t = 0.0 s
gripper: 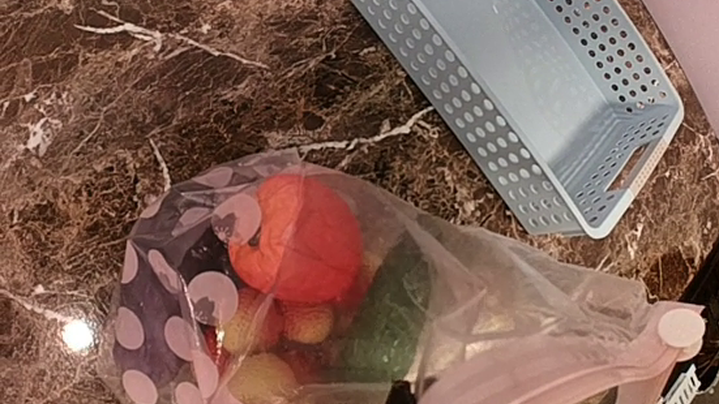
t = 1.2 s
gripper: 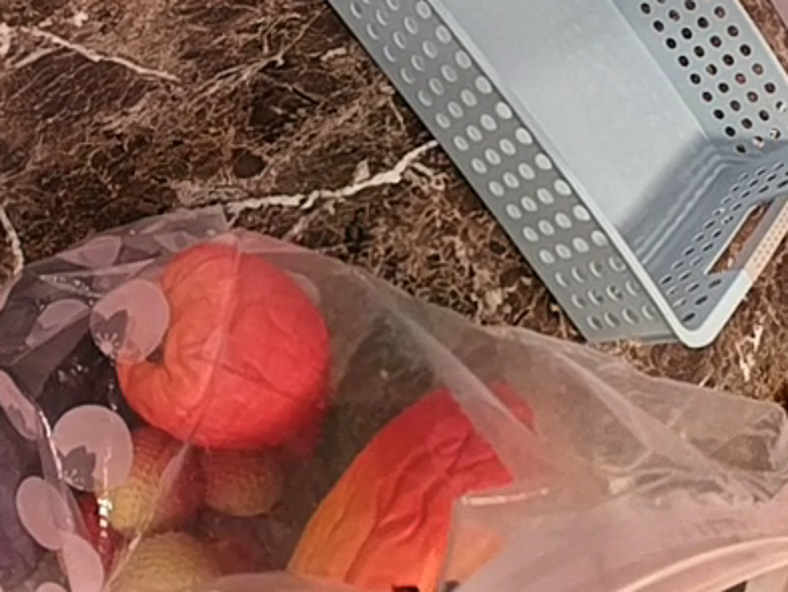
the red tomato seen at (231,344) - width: 5.3cm.
